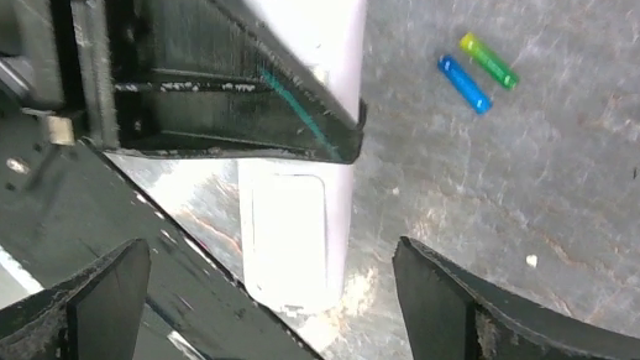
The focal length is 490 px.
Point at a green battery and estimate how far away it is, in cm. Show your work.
Location: (489, 61)
Opposite edges: (462, 36), (515, 85)
Size in the image = √((515 - 462)² + (85 - 36)²) = 72 px
Physical size ≈ 4.4 cm
Distance = focal length × physical size / size in the image = 490 × 4.4 / 72 = 29.9 cm
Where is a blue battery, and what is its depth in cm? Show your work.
Location: (462, 84)
Opposite edges: (441, 56), (486, 110)
Size in the image = √((486 - 441)² + (110 - 56)²) = 70 px
Physical size ≈ 4.4 cm
Distance = focal length × physical size / size in the image = 490 × 4.4 / 70 = 30.8 cm
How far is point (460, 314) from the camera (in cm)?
9.8
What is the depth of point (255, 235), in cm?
19.4
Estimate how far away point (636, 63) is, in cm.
28.7
